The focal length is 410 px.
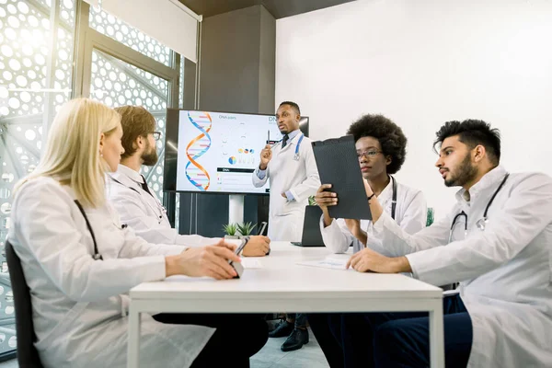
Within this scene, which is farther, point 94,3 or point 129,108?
point 94,3

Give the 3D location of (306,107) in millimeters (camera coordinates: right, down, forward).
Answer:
(314, -782, 4211)

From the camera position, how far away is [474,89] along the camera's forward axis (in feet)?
11.3

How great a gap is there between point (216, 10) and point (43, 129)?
2.20 metres

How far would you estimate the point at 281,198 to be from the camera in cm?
351

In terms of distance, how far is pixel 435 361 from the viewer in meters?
0.86

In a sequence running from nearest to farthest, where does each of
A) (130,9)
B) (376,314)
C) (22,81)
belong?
(376,314) < (22,81) < (130,9)

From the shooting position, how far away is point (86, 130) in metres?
1.12

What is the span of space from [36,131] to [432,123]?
10.3ft

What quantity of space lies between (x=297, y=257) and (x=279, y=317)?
1944mm

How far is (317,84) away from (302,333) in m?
2.44

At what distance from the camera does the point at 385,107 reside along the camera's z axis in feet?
12.6

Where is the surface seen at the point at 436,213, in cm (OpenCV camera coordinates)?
(137, 26, 354)

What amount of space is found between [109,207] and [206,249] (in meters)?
0.41

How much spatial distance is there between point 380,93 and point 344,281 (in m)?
3.18

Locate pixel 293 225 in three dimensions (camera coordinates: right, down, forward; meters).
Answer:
(0.14, 0.34, 3.32)

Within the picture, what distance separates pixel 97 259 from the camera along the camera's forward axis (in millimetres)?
1034

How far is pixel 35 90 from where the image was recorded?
279 centimetres

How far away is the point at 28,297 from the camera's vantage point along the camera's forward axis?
989 millimetres

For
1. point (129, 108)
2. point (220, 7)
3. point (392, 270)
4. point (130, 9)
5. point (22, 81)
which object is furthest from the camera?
point (220, 7)

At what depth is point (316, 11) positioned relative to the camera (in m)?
4.24

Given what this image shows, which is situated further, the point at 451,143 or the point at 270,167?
the point at 270,167
